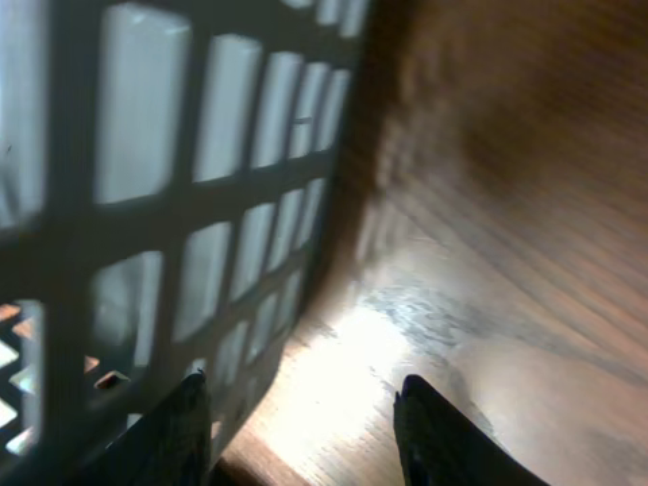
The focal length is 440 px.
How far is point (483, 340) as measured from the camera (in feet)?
0.607

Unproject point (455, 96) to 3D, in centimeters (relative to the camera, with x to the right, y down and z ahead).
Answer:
(4.9, -5.5, 16.7)

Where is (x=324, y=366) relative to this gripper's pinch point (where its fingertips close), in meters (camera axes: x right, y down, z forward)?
(0.006, 0.027, 0.119)

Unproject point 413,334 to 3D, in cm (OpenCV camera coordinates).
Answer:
(3.9, 4.0, 19.5)

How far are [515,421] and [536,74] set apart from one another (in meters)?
0.139

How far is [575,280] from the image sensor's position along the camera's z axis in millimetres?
168

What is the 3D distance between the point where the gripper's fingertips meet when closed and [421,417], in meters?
0.029

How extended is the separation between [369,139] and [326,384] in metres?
0.119

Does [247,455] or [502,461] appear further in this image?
[247,455]

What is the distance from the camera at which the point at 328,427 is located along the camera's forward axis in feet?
0.727

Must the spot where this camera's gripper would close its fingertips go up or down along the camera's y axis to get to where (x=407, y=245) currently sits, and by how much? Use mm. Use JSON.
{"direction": "up", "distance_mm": 33}

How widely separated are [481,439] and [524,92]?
13.3cm

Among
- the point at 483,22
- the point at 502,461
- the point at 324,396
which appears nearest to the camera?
the point at 502,461

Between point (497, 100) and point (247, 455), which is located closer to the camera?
point (497, 100)

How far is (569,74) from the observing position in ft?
0.504

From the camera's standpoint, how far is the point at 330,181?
7.33 inches

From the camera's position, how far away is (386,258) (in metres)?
0.191

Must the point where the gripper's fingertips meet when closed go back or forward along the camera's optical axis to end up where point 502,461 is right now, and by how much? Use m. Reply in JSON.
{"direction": "back", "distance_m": 0.034}

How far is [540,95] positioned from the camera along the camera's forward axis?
0.518ft

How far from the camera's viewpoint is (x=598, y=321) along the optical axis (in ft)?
0.555

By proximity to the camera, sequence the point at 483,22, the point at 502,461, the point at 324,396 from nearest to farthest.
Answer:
the point at 502,461
the point at 483,22
the point at 324,396

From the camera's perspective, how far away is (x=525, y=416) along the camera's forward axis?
0.186m

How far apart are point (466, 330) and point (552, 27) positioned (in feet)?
0.384

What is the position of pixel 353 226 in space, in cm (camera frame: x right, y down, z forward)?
(1.2, -0.7, 19.3)

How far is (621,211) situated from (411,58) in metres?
0.094

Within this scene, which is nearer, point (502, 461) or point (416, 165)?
point (502, 461)
